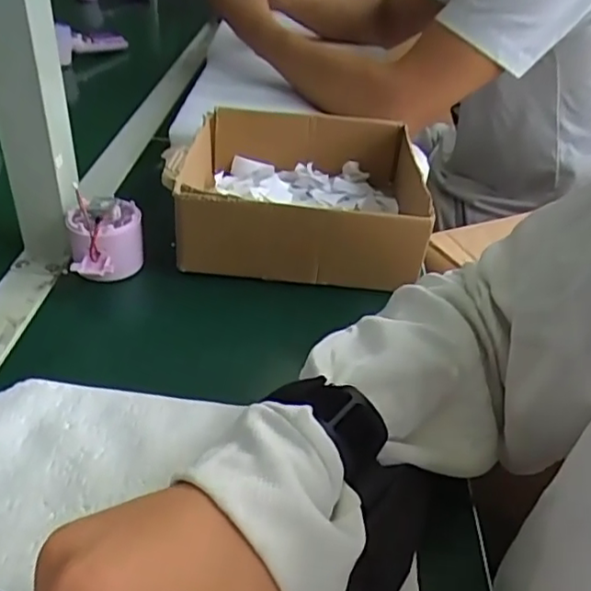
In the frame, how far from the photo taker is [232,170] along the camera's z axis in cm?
63.6

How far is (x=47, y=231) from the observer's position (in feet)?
1.610

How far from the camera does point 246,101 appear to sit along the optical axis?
786mm

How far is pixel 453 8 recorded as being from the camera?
0.621m

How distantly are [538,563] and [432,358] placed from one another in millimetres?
102

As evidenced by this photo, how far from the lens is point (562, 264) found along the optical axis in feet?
0.903

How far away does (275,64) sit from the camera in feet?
2.562

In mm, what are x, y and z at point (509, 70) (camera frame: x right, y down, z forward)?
(235, -247, 657)

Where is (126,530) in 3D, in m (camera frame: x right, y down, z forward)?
(-0.057, 0.080, 0.204)

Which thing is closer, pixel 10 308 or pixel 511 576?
pixel 511 576

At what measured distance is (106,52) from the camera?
0.926 metres

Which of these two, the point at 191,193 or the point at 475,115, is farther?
the point at 475,115

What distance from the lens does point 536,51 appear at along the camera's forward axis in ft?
2.145

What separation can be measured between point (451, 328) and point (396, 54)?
2.966 feet

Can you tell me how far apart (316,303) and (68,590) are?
1.078 ft

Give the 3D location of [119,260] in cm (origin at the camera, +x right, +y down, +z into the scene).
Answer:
(-13.8, -2.7, 46.7)

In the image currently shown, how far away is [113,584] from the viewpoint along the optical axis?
0.186 metres

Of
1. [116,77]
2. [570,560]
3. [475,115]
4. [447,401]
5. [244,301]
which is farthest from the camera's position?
[116,77]

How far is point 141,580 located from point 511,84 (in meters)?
0.657

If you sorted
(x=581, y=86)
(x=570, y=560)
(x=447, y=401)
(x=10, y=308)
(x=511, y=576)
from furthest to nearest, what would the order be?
(x=581, y=86), (x=10, y=308), (x=447, y=401), (x=511, y=576), (x=570, y=560)

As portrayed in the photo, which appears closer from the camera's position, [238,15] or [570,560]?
[570,560]

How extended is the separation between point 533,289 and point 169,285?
298mm

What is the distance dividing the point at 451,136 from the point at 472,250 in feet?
1.698
